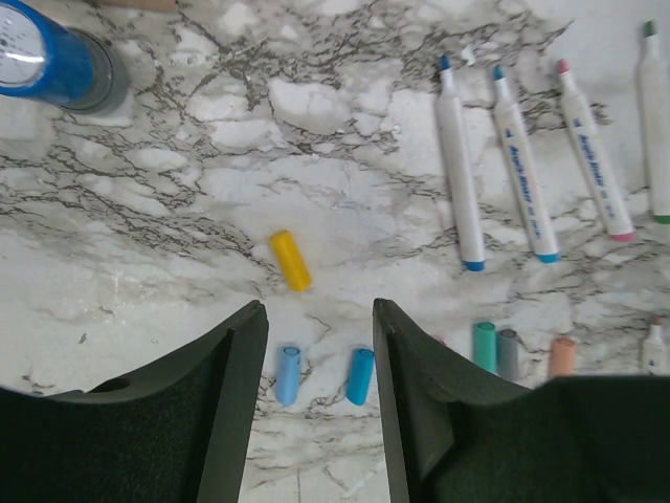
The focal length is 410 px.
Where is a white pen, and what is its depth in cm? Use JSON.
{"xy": [450, 107], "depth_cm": 20.2}
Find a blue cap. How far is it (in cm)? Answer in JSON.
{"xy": [363, 356], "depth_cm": 23.2}
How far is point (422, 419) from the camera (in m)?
0.067
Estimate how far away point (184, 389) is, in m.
0.071
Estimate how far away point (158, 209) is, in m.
0.198
